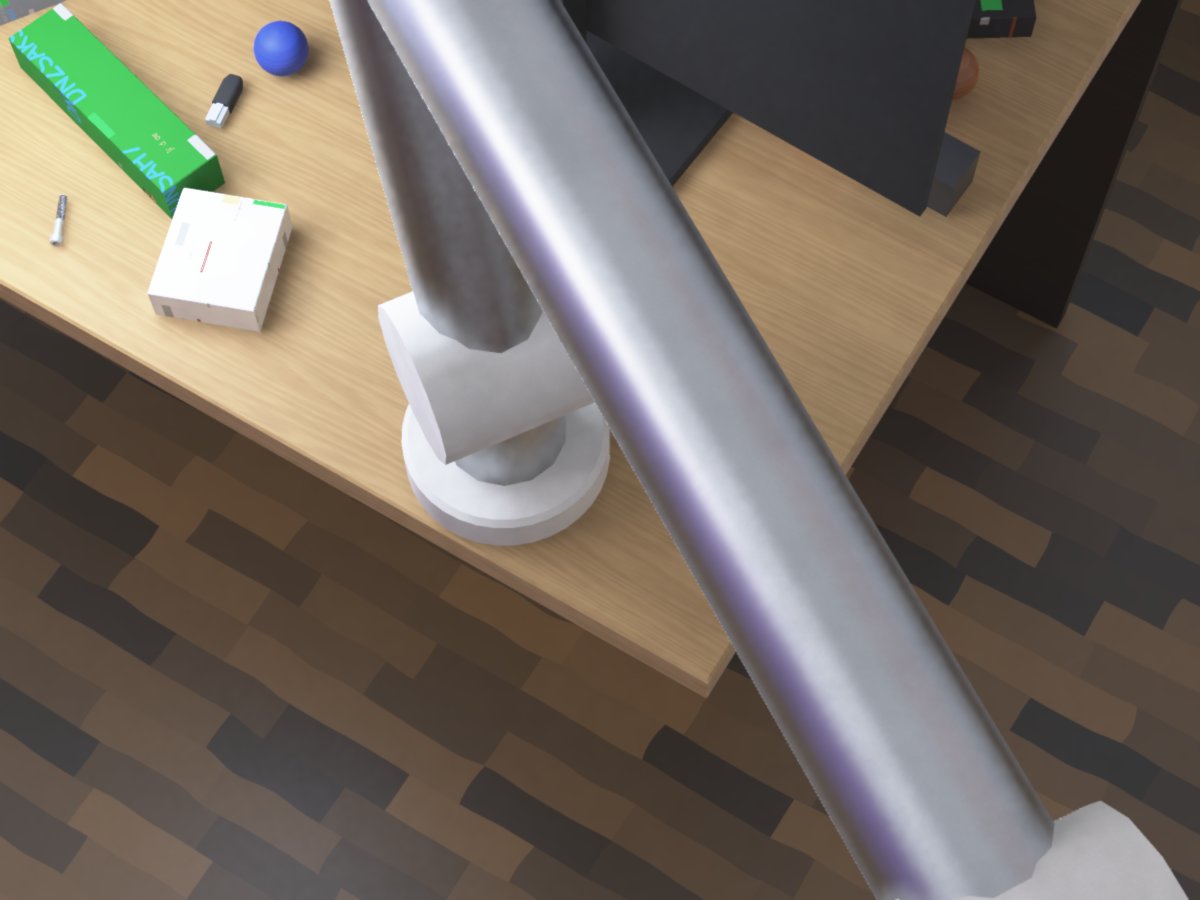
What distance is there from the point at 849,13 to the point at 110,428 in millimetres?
1164

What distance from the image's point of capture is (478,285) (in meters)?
1.172

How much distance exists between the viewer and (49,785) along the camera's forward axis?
6.525ft

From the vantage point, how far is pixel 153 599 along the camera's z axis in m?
2.075

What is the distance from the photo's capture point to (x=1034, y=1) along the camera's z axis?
155.2 cm

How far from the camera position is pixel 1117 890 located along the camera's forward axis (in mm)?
806

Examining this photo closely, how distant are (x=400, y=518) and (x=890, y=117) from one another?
0.412 metres

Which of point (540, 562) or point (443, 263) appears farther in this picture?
point (540, 562)

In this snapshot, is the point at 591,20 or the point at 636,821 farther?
the point at 636,821

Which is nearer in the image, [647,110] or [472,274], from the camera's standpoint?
[472,274]

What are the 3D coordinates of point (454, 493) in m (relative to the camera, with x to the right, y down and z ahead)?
(-0.093, 0.028, 1.334)

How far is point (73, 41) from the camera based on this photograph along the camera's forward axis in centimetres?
149.8

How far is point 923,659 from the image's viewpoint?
0.850 m

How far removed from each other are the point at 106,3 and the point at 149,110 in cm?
14.0

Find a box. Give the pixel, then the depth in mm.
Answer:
(221, 259), 1422 mm

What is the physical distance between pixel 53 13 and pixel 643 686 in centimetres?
87.2

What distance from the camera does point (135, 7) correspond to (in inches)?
61.30

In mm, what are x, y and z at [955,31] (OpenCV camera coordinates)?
(201, -237, 1182)

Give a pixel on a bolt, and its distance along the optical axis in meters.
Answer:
[59,223], 1.462 meters
